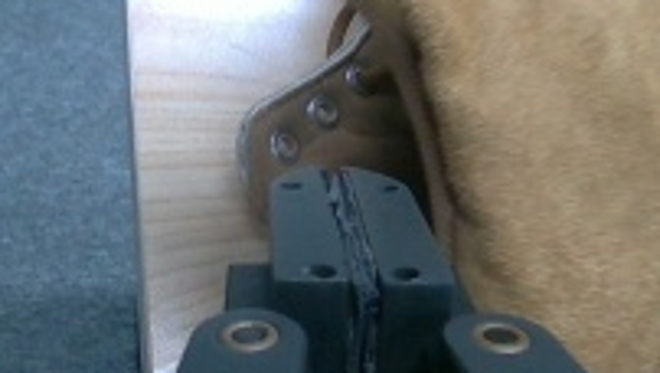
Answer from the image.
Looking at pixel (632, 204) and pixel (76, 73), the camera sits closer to pixel (632, 204).
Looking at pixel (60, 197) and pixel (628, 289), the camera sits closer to pixel (628, 289).
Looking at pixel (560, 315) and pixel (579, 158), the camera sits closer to pixel (560, 315).
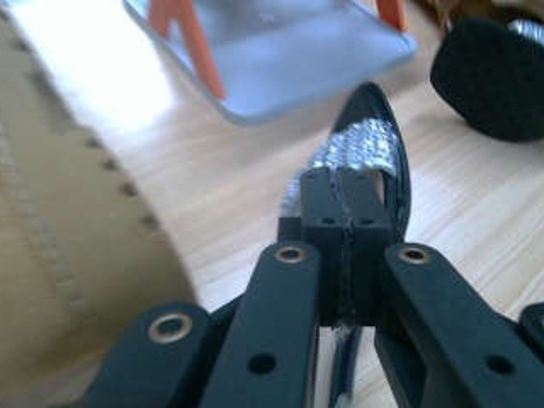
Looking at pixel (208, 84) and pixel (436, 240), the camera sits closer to pixel (436, 240).
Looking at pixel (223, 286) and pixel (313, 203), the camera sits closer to pixel (313, 203).
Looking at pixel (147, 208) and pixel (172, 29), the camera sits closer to pixel (147, 208).
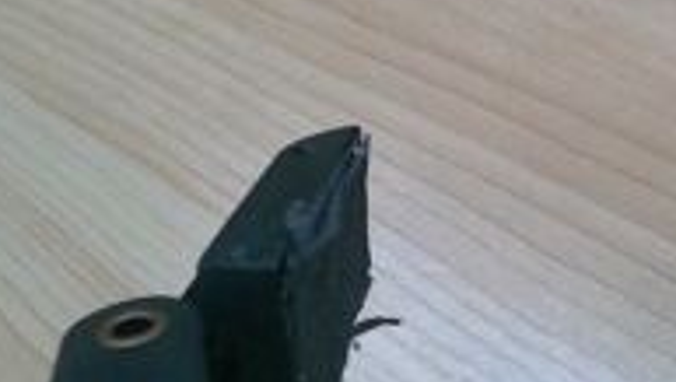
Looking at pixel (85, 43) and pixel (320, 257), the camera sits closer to pixel (320, 257).
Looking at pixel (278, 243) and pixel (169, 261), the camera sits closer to pixel (278, 243).
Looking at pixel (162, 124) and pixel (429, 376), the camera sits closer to pixel (429, 376).
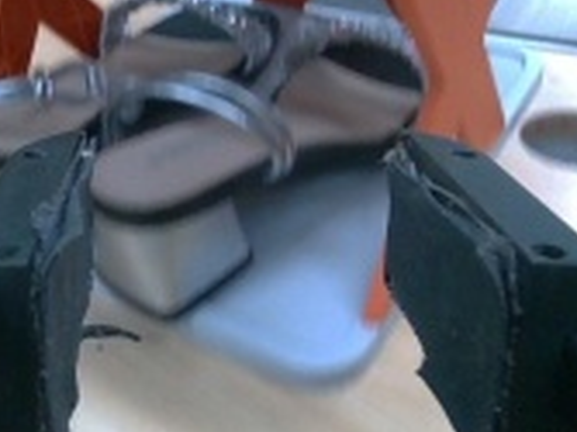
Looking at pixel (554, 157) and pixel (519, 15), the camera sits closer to pixel (554, 157).
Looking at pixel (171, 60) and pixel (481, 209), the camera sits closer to pixel (481, 209).
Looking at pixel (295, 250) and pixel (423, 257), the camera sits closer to pixel (423, 257).
